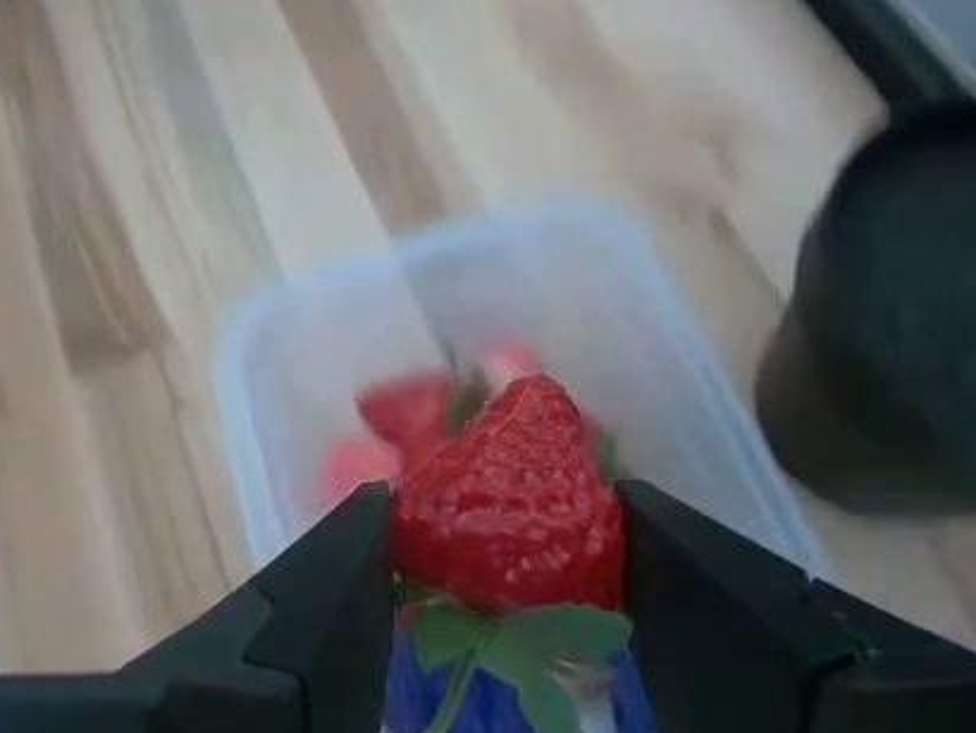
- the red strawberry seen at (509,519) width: 26mm
